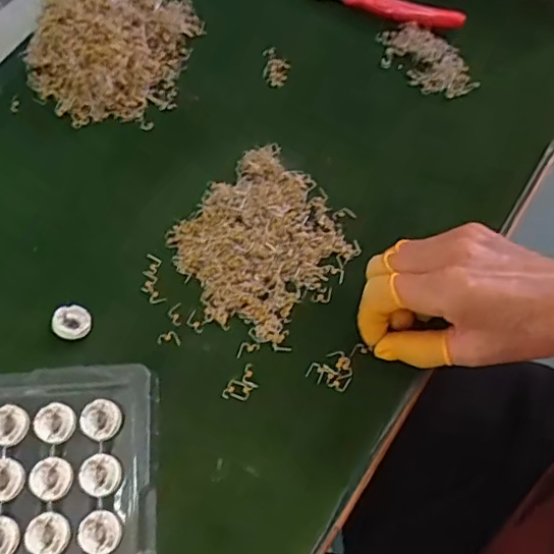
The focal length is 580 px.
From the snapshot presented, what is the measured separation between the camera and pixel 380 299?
1.090ft

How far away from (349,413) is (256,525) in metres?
0.085

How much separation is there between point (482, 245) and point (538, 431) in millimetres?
208

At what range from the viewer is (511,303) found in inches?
12.27

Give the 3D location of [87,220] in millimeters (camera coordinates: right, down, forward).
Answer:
(-133, -39, 403)

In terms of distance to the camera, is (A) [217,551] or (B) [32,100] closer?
(A) [217,551]

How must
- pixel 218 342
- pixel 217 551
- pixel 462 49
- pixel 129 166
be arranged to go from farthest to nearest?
pixel 462 49, pixel 129 166, pixel 218 342, pixel 217 551

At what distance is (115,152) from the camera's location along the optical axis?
424 mm

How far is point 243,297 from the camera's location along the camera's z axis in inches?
14.58

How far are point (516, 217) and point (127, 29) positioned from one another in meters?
0.311

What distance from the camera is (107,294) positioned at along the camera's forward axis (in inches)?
14.94

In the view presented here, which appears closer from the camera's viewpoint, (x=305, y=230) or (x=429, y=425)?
(x=305, y=230)

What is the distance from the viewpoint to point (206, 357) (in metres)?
0.365

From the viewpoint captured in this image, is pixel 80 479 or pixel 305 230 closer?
pixel 80 479

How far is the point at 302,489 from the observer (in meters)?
0.336

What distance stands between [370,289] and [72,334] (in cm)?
18.5

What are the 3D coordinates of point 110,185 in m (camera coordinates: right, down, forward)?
(-0.119, -0.065, 0.413)

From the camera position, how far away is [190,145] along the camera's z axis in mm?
427

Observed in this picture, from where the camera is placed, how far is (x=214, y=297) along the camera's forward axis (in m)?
0.375

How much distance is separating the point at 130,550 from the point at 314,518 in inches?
4.11

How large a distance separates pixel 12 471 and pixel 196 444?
10.6cm

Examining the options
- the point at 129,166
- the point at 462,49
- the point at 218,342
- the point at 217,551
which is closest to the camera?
the point at 217,551

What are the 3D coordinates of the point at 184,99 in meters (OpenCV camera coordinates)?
(-0.070, -0.133, 0.443)
